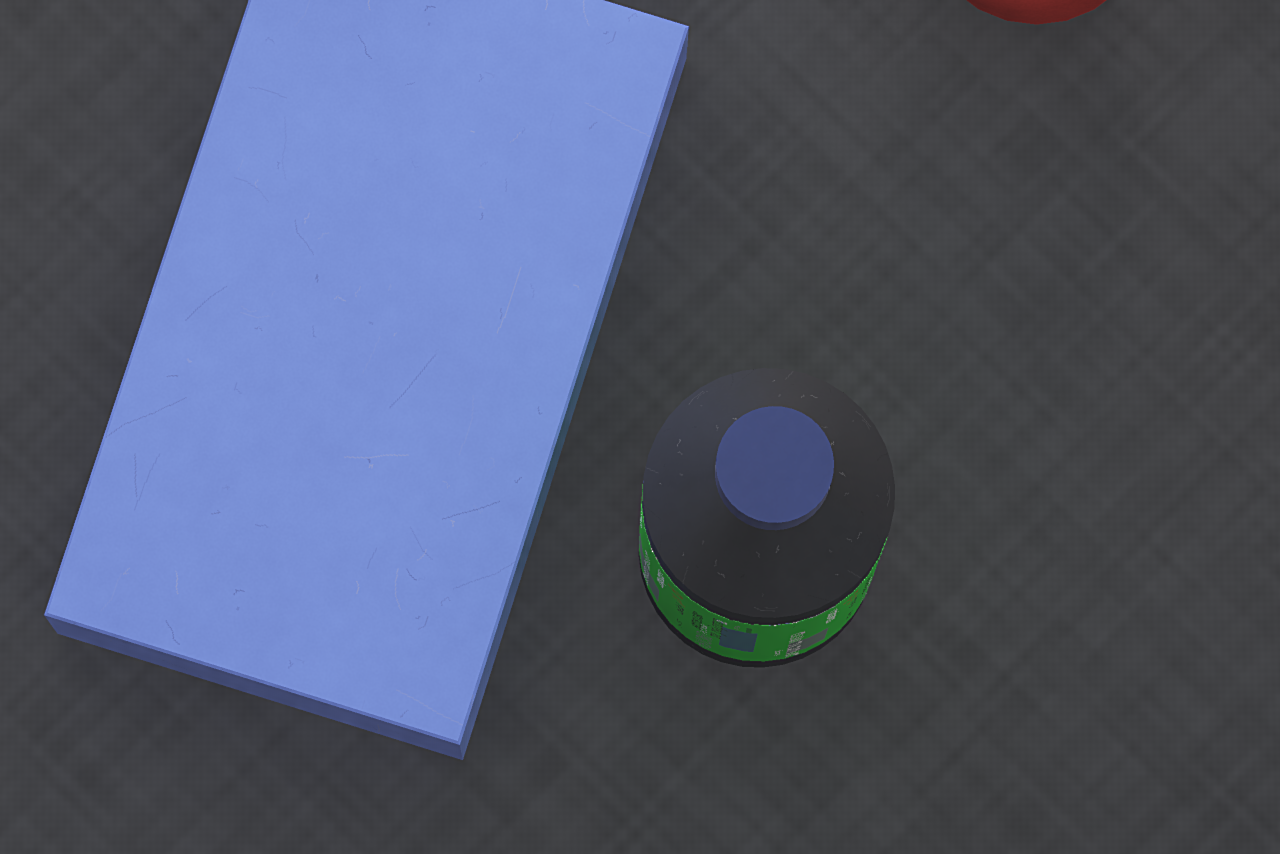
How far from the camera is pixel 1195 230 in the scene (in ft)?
5.201

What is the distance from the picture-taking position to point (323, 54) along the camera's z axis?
154.9 cm

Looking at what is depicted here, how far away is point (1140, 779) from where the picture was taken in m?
1.559

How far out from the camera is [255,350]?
5.037 feet

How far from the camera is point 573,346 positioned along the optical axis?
1.536 metres

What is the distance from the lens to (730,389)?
4.792 feet

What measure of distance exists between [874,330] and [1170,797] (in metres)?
0.156

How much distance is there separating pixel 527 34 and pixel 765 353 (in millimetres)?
114

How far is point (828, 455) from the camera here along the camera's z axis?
1.419m

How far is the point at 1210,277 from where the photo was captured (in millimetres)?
1583

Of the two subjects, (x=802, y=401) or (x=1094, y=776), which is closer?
(x=802, y=401)

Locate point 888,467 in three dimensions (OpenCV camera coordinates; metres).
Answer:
(0.065, 0.011, 1.464)

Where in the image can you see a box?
[369, 350]

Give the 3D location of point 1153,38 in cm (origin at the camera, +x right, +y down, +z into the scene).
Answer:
(14.7, -11.1, 159.4)

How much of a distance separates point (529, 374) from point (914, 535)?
122 mm

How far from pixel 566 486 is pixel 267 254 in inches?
4.29
